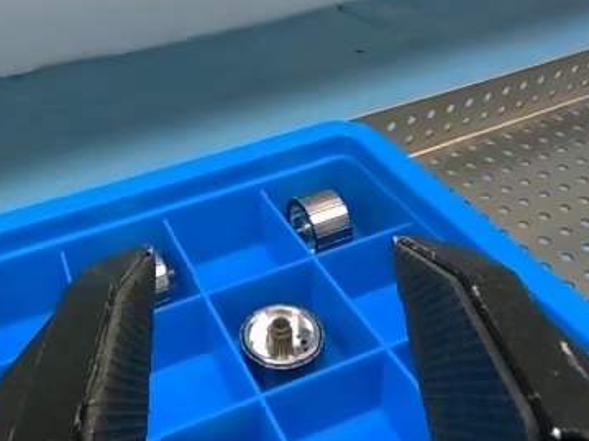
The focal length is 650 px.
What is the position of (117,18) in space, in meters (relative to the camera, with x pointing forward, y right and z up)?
(0.567, -0.162, 0.185)

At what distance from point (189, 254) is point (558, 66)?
31.0 centimetres

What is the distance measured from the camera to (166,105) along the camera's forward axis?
0.50 meters

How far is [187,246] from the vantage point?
331mm

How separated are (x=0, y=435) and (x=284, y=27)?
1.917 ft

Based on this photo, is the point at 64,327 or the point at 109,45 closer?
the point at 64,327

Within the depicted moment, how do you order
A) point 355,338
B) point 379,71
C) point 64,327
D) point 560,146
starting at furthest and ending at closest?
point 379,71
point 560,146
point 355,338
point 64,327

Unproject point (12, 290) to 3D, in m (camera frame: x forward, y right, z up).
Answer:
(0.302, -0.137, -0.035)

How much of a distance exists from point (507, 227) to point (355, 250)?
10.9 cm

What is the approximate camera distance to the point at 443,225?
295 millimetres

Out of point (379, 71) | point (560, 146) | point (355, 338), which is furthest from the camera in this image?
point (379, 71)

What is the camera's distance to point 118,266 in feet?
0.30

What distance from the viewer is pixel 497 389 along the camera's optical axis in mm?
74

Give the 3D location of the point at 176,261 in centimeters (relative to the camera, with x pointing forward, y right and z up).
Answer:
(31.2, -5.8, -2.0)

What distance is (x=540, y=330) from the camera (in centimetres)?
7.8

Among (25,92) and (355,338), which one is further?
(25,92)

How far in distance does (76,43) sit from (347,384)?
1.419 feet

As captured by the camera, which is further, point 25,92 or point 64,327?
point 25,92

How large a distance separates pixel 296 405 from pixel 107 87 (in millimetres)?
361

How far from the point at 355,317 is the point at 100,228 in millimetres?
129

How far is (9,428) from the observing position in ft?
0.21

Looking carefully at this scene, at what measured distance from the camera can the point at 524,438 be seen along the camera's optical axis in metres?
0.07

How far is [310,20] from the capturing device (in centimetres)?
62.2
